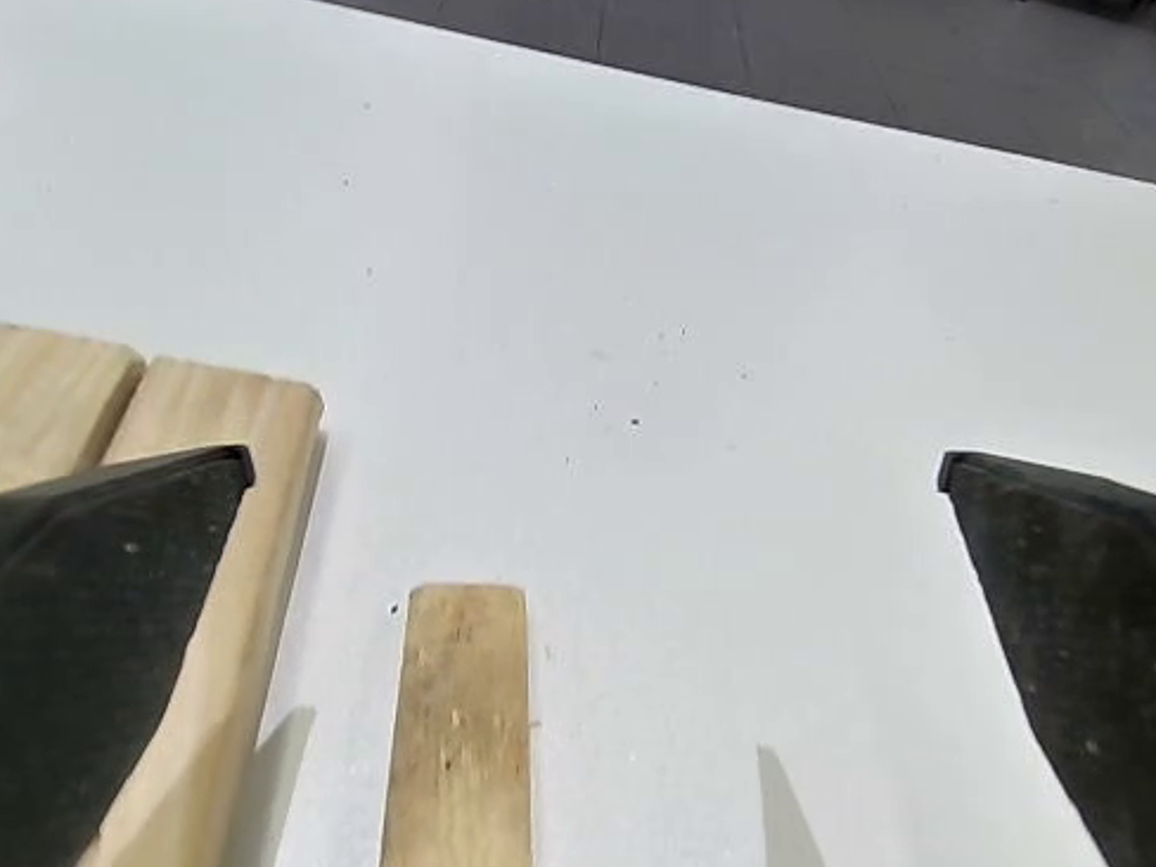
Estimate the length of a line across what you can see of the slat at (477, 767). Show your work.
Actual size ≈ 2.4 cm
Edge pixels: (392, 767), (527, 767)
Size in the image = 527 - 392 = 135 px
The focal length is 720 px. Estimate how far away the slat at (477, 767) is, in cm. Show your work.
Depth = focal length * actual size / size in the image = 720 * 2.4 / 135 = 12.8 cm
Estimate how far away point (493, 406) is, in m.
0.20
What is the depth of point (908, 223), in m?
0.32
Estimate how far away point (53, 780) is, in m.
0.06
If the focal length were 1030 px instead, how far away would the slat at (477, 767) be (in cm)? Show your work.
Depth = focal length * actual size / size in the image = 1030 * 2.4 / 135 = 18.3 cm
